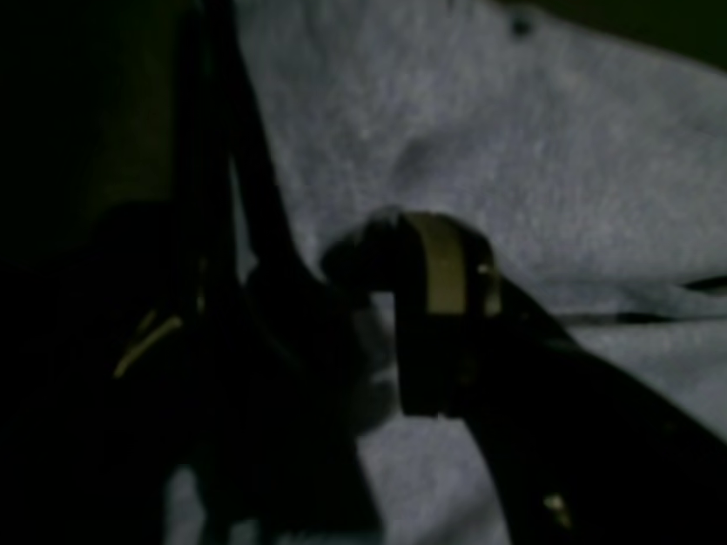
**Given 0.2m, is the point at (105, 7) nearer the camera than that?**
Yes.

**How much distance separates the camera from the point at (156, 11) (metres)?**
Approximately 0.108m.

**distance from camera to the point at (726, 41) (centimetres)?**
The depth is 22.7cm.

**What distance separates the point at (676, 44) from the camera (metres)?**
About 0.205m.

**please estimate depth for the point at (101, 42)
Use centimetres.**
About 10.4cm.

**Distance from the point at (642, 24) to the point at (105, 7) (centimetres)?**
About 19.5cm apart.

